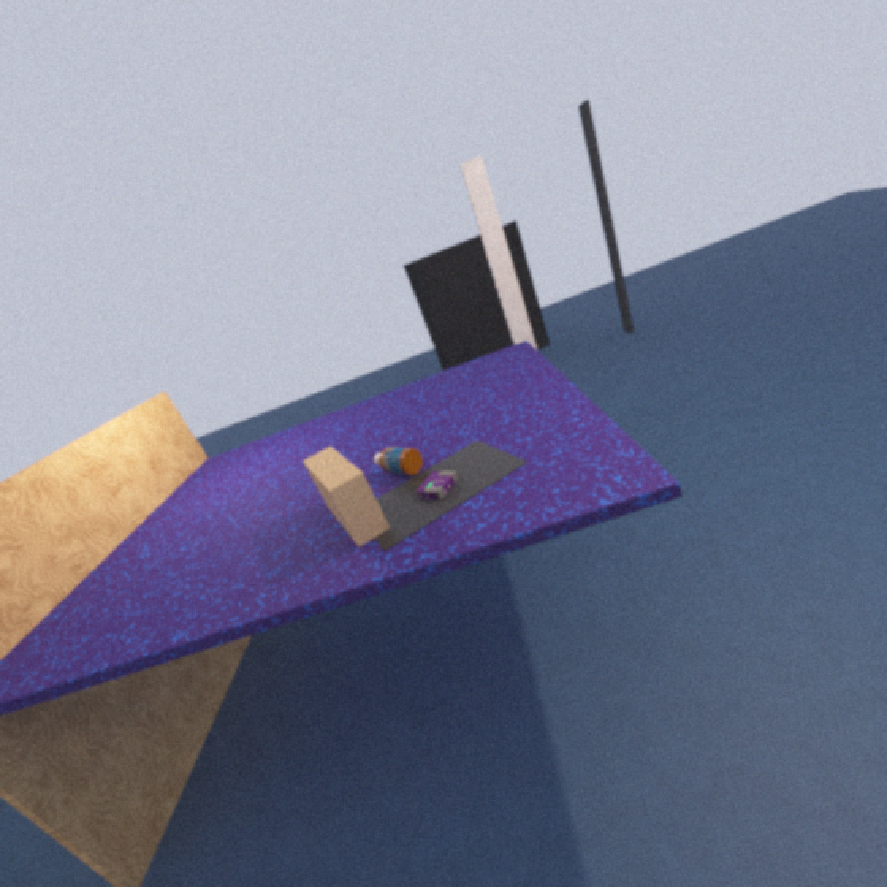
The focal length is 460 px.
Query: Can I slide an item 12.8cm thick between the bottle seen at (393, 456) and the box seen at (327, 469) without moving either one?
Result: No
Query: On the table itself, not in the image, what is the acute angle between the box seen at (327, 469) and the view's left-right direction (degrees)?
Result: 60
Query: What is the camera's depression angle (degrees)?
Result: 23
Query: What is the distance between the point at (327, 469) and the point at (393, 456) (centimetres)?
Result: 17.9
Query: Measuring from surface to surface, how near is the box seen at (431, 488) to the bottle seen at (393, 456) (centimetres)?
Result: 7.2
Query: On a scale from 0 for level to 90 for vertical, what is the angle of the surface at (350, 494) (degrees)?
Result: 90
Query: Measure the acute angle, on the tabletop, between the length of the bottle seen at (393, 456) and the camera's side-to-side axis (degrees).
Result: 39
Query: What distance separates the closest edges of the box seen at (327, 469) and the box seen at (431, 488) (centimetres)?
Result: 8.4
